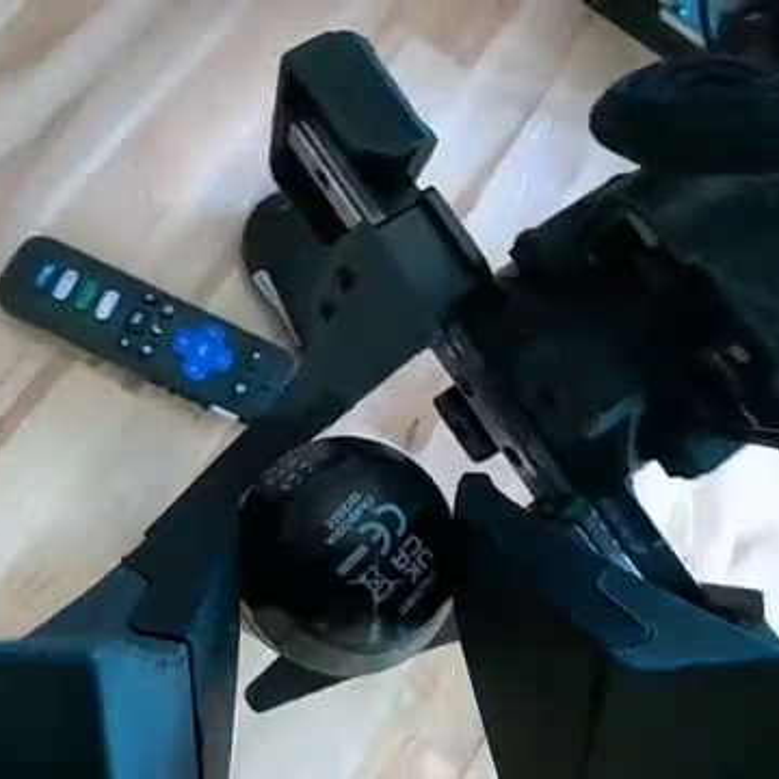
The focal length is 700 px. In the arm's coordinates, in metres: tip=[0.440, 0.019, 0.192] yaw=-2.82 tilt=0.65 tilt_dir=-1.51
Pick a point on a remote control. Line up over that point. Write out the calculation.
Remote control: pixel (146, 332)
Going straight down, the gripper lands at: (356, 509)
Offset right in the image ~ -0.037 m
Offset up in the image ~ 0.094 m
Image right, in the arm's axes = (cos(yaw), sin(yaw)) = (cos(-2.82), sin(-2.82)) = (-0.949, -0.316)
Image up, in the arm's axes = (-sin(yaw), cos(yaw)) = (0.316, -0.949)
Move = offset right * image right + offset up * image up = -0.037 * (-0.949, -0.316) + 0.094 * (0.316, -0.949) = (0.065, -0.078) m
Goal = tip + move = (0.440, 0.019) + (0.065, -0.078) = (0.505, -0.059) m
Distance to move = sqrt(0.065**2 + (-0.078)**2) = 0.102 m
Lined up before the move (within 0.02 m)? 0.102 >= 0.02, so no
